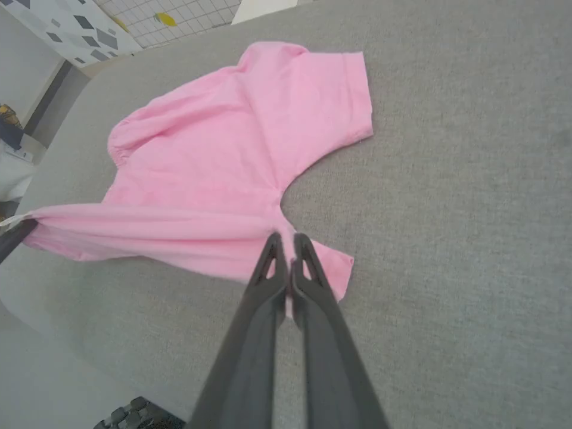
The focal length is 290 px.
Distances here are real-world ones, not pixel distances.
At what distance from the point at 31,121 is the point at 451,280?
7.286 ft

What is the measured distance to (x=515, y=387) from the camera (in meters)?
0.16

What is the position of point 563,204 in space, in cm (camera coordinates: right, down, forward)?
(16.9, -0.6, 17.9)

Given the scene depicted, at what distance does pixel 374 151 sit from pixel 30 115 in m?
2.14

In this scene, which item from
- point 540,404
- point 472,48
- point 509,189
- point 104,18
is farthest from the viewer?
point 104,18

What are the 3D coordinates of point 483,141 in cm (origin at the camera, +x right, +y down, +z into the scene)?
(14.0, -5.2, 21.1)

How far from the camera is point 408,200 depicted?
0.22m

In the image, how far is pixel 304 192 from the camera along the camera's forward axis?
25.8 centimetres

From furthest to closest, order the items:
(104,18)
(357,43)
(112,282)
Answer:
(104,18) > (112,282) > (357,43)

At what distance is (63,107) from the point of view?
1567 millimetres

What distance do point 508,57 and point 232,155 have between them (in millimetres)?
245

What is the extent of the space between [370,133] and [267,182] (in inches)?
3.86

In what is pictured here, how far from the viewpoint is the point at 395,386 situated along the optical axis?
0.618ft

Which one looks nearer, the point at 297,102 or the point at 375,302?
the point at 375,302

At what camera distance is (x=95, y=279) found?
1.147ft

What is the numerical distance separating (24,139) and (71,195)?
1253 mm

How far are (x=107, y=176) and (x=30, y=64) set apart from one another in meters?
1.89

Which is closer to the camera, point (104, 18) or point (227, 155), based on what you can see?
point (227, 155)

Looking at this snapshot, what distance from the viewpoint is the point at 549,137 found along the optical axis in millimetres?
194

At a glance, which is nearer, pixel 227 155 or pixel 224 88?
pixel 227 155

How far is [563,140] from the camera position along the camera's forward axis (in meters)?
0.19

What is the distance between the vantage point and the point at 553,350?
0.16 m

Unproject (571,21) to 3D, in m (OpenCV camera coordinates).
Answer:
(0.222, -0.149, 0.220)
